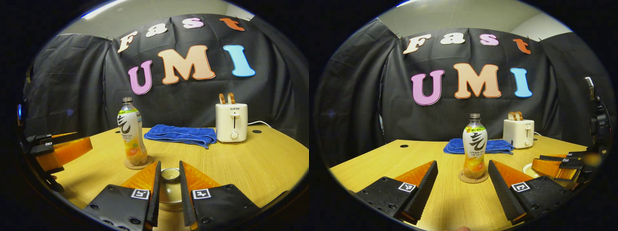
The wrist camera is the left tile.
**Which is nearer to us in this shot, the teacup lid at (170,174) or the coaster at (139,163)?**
Of the coaster at (139,163) and the teacup lid at (170,174), the one nearer the lens is the teacup lid.

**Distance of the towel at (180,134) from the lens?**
Relative to the camera, the towel at (180,134) sits at a depth of 43.9 cm.

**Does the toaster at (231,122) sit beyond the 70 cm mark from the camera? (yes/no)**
no

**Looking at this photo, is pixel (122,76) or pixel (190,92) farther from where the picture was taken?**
Of pixel (122,76) and pixel (190,92), the more remote from the camera is pixel (122,76).

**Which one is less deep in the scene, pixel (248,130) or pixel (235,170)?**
Checking pixel (248,130) against pixel (235,170), the one with less depth is pixel (235,170).

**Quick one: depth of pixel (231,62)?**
In camera coordinates, pixel (231,62) has a depth of 46.4 cm.

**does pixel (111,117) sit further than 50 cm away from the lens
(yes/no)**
yes

